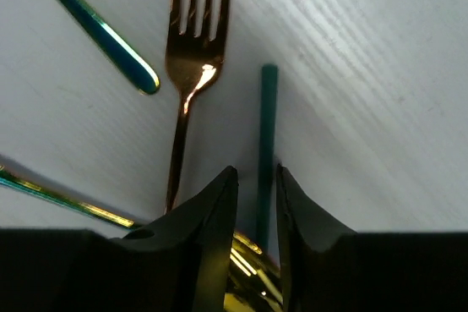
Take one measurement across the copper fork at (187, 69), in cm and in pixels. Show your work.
Actual size ≈ 2.2 cm
Edge pixels: (167, 68), (220, 72)
Size in pixels = sqrt((220 - 167)^2 + (72 - 68)^2) = 53 px
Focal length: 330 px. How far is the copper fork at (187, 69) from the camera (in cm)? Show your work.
Distance from the camera = focal length * actual size / size in pixels = 330 * 2.2 / 53 = 13.7 cm
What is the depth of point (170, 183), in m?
0.149
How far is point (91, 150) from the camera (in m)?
0.146
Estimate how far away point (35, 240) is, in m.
0.033
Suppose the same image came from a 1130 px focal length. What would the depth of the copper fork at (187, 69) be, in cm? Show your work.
Distance from the camera = focal length * actual size / size in pixels = 1130 * 2.2 / 53 = 46.9 cm
